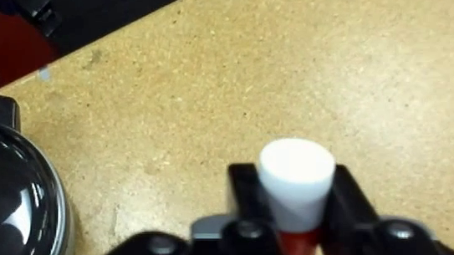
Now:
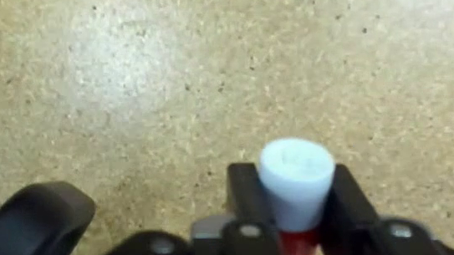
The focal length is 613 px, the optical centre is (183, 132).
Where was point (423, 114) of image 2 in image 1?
[453, 148]
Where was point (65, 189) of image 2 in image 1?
hidden
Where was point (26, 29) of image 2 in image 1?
[206, 131]
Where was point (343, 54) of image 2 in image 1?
[397, 120]
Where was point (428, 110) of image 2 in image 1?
out of view
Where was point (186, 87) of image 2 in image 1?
hidden
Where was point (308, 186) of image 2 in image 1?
moved
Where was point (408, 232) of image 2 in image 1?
on the gripper
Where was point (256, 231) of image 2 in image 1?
on the gripper
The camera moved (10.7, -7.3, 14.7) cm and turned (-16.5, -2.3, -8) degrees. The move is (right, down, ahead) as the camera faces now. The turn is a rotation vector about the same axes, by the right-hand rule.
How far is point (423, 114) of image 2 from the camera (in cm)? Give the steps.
In image 1: (453, 148)
Lens distortion: small
Without the rotation = (453, 148) rotated by (16.5, 2.3, 8) degrees = (498, 9)
Parallax in y = 9 − 114 = -105 px
Pixels from centre = 9 − 132 = -123 px
Depth = (focal length × move down − pixels from centre × move ahead) / parallax = (613 × (-7.3) − (-123) × 14.7) / (-105) = (-4474.9 − (-1808.1)) / (-105) = -2666.8 / (-105) = 25.4 cm
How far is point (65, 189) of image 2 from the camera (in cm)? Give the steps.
In image 1: hidden, so can't triangulate
Depth ≈ 22.0 cm
